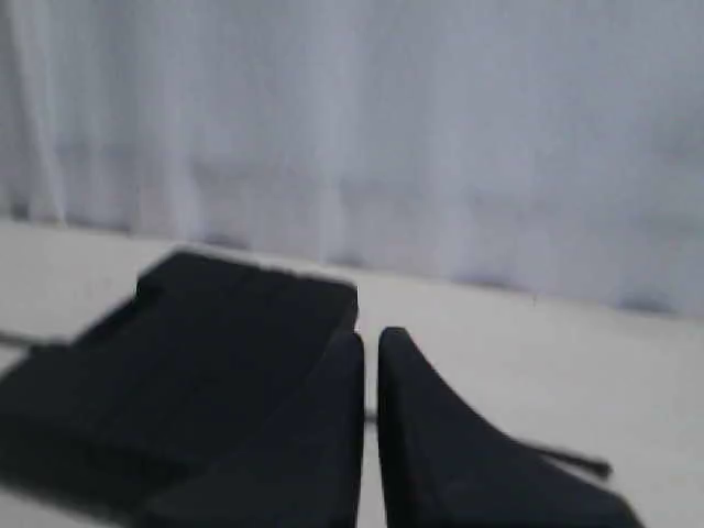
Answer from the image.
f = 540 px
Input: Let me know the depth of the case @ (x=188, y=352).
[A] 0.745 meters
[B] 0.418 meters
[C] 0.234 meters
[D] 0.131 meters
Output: B
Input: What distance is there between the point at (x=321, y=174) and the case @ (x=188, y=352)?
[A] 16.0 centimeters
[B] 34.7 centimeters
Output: B
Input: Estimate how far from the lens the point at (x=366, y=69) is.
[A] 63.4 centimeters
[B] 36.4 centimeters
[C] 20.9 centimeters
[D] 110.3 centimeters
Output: A
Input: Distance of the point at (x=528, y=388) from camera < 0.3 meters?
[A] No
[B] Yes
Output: A
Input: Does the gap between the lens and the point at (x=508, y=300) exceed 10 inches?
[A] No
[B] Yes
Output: B
